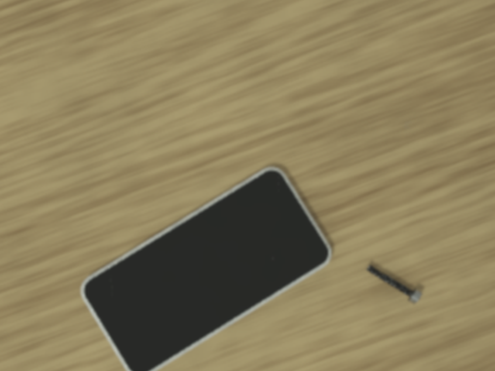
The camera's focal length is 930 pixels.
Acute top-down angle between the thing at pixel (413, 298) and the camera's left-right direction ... 31°
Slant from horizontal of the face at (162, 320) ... 0°
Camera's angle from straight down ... 7°
